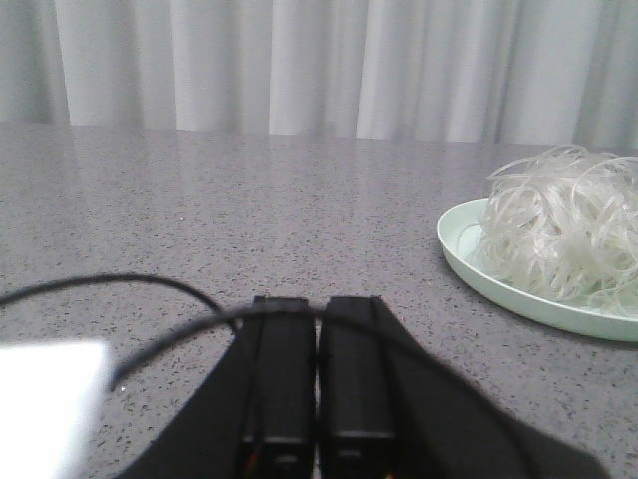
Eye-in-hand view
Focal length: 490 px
**Question:** Give me the depth of pixel 488,435. Use a full sentence.
**Answer:** From the viewpoint of this photo, pixel 488,435 is 64 millimeters away.

**Question:** In terms of distance to the camera, which is greater: pixel 109,373 or pixel 569,233? Use a full sentence.
**Answer:** As for pixel 109,373 and pixel 569,233, the farther away is pixel 569,233.

**Question:** Pixel 51,326 — depth? Use a full sentence.
**Answer:** The range from the camera to pixel 51,326 is 265 millimeters.

**Question:** Judging by depth only, is pixel 81,234 nearer to the viewer than pixel 384,81? (Y/N)
**Answer:** Y

